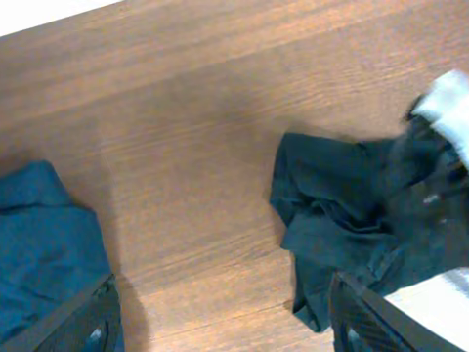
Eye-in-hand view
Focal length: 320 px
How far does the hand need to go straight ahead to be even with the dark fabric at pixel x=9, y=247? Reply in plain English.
To be level with the dark fabric at pixel x=9, y=247, the gripper must still advance 8.7 inches.
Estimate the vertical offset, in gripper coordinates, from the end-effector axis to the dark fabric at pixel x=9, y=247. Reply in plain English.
The gripper's vertical error to the dark fabric at pixel x=9, y=247, expressed in its own frame, is 6.4 inches down.
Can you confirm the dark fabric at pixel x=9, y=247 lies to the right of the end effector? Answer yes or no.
no
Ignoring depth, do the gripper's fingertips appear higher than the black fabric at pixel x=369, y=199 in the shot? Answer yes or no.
No.
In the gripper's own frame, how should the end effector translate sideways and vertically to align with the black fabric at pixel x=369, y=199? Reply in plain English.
In the gripper's own frame, pointing the fingers straight at the black fabric at pixel x=369, y=199 calls for a shift of 7.1 inches right and 5.1 inches down.
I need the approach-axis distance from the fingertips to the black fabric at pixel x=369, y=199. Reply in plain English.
The forward distance from the fingertips along the gripper's axis to the black fabric at pixel x=369, y=199 is 10.8 inches.
